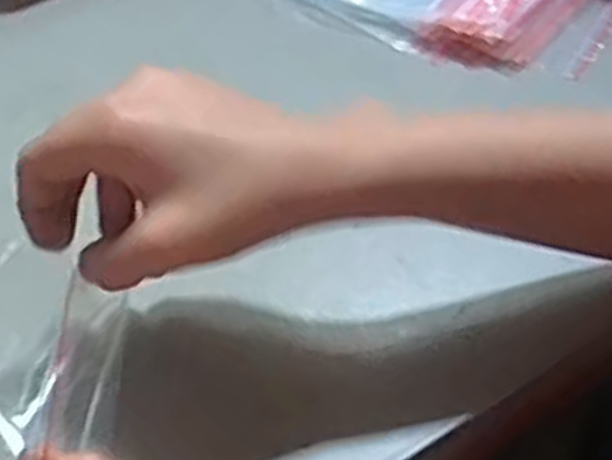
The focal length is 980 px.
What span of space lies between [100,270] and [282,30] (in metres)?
0.29

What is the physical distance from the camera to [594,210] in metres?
0.40

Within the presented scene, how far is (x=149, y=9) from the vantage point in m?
0.66

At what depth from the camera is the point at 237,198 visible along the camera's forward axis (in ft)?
1.27

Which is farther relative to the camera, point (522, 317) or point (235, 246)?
point (522, 317)

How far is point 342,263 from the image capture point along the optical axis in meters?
0.49

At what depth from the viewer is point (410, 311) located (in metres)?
0.46

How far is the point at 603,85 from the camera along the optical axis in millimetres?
581

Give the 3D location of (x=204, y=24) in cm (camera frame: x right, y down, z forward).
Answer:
(-6.5, -13.5, 65.8)

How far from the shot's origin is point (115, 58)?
64.4 cm

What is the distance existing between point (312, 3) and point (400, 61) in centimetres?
7.7

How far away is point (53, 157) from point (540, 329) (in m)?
0.23

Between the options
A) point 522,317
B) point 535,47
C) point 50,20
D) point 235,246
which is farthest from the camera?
point 50,20

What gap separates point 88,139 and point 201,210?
0.05 meters

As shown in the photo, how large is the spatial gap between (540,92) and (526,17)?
4.6cm

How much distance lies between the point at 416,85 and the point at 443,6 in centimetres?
5.0

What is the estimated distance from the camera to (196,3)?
66.3 centimetres

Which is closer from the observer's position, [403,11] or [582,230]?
[582,230]

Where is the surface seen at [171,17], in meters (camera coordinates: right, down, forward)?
(-0.087, -0.139, 0.662)

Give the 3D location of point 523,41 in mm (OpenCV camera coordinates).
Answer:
(129, -113, 571)

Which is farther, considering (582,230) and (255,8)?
(255,8)

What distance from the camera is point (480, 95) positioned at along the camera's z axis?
1.943ft

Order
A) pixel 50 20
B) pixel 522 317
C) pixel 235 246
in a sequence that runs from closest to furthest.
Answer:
1. pixel 235 246
2. pixel 522 317
3. pixel 50 20
